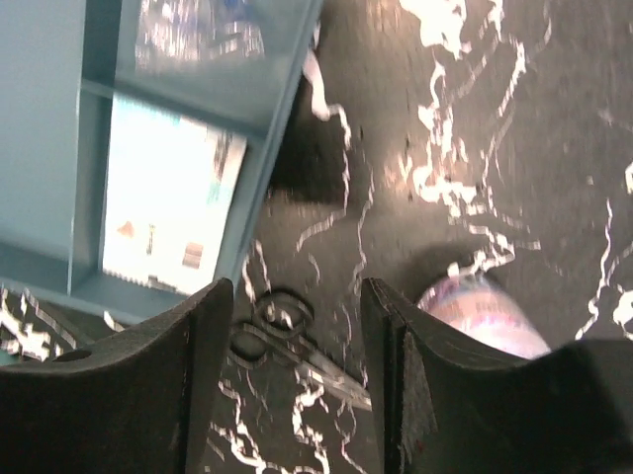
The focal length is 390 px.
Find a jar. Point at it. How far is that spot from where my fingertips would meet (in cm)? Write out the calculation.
Where the fingertips would meet: pixel (296, 284), depth ≈ 14.9 cm
Jar: pixel (485, 307), depth ≈ 17.8 cm
Ahead = object depth - fingertip depth = 17.8 - 14.9 = 2.9 cm
Right of the fingertips ≈ 8.5 cm
Down from the fingertips ≈ 1.4 cm
Distance = √(ahead² + right² + down²) = √(2.9² + 8.5² + 1.4²) = 9.1 cm
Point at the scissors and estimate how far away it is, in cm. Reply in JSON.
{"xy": [316, 368], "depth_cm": 23.9}
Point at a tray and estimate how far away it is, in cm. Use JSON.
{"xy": [272, 148], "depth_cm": 17.7}
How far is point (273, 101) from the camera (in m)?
0.169
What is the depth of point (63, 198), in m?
0.193
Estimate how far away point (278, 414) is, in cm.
26.3
